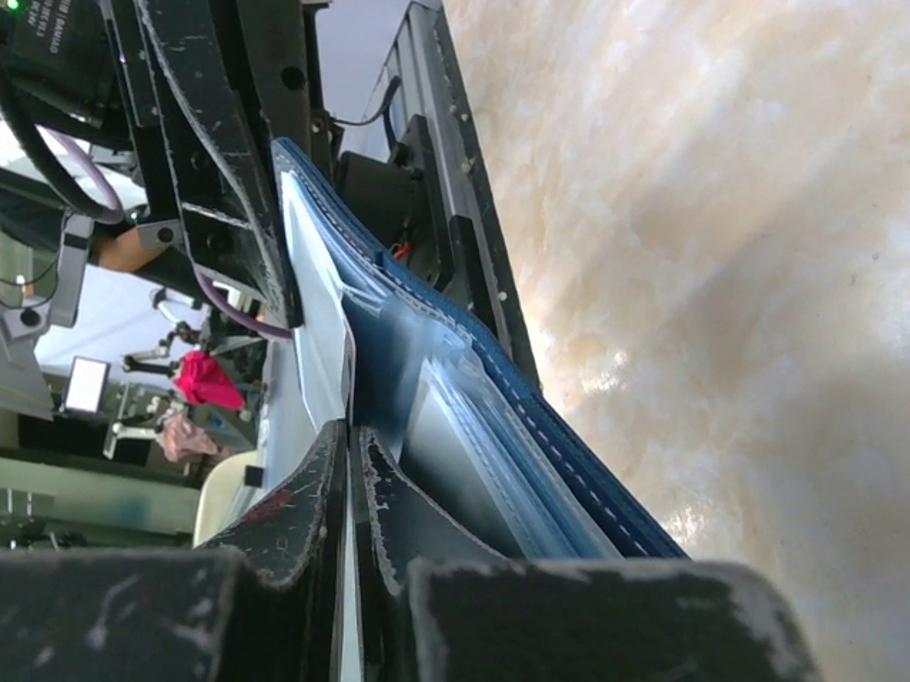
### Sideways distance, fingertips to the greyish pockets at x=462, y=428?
Right: 0.8 inches.

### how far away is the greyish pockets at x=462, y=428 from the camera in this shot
Around 4.0 inches.

